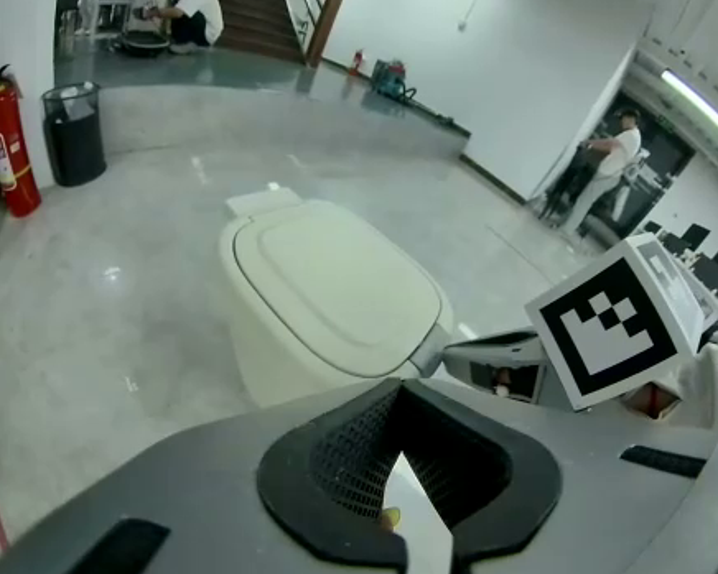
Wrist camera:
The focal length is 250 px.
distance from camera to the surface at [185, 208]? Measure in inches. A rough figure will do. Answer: 30 in
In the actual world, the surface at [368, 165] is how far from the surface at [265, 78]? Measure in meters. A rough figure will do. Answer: 0.89 m
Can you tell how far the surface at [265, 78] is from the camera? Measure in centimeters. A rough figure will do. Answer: 124 cm
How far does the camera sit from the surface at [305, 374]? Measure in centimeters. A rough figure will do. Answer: 21 cm
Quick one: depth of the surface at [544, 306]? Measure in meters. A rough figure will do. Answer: 0.11 m
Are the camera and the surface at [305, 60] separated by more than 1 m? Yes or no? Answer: yes
